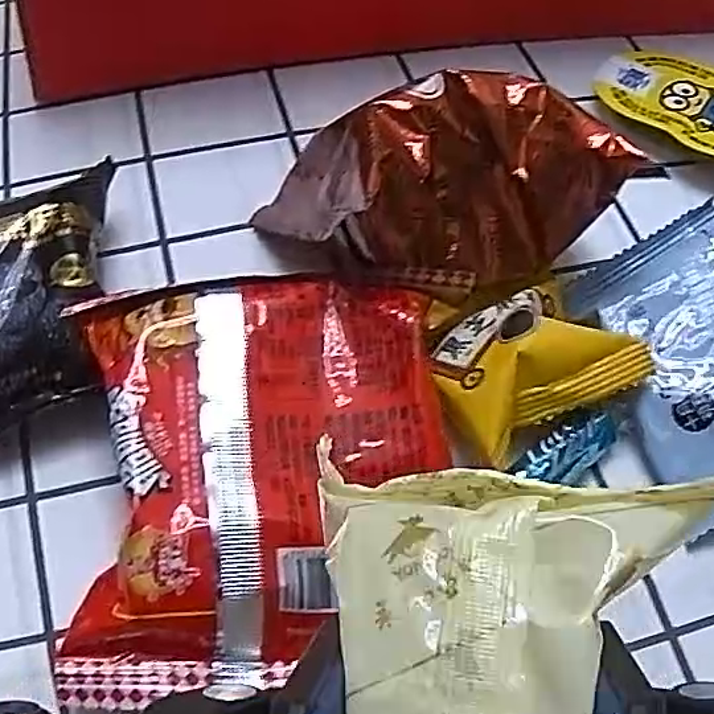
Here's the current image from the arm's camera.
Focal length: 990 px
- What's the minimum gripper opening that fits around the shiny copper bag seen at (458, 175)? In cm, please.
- 5.5 cm
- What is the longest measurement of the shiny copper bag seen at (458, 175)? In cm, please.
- 8.4 cm
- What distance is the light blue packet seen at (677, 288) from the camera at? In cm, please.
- 27.0 cm
